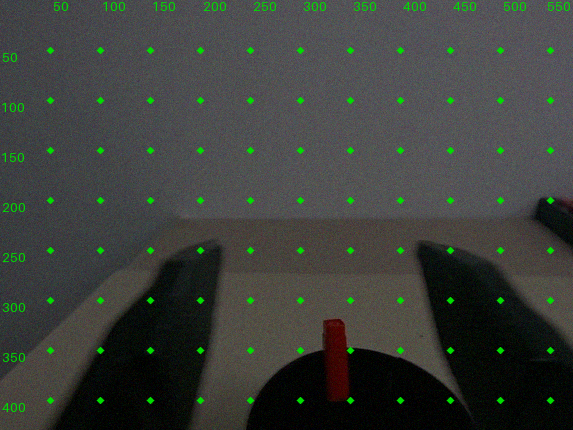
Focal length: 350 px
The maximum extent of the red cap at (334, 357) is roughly 1.5 inches.
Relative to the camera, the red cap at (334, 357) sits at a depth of 5.8 inches.
